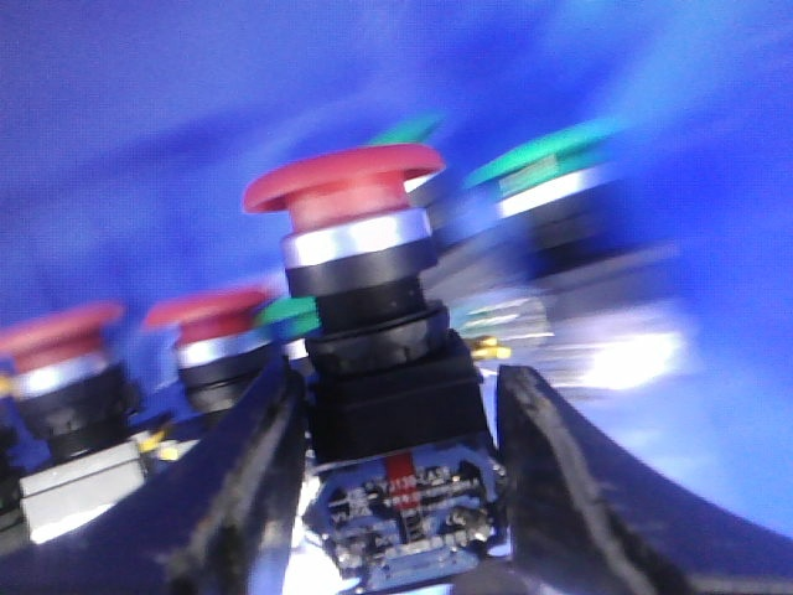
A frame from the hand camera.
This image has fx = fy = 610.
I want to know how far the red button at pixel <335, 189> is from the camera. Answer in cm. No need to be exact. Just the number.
11

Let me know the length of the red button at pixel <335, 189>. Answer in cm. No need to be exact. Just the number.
4

